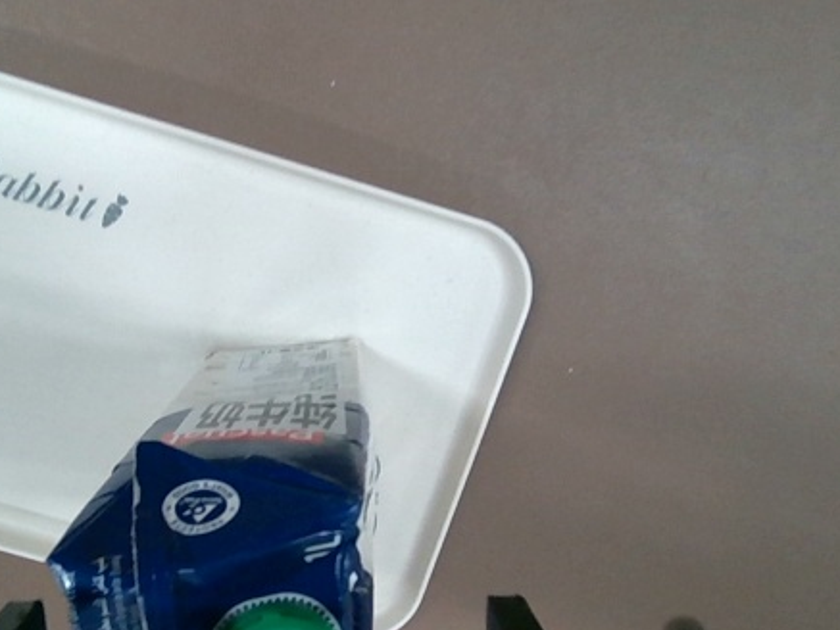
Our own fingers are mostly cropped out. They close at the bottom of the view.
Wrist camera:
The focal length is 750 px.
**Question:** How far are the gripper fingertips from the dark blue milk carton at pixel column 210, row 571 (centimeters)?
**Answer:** 1.7 cm in a straight line.

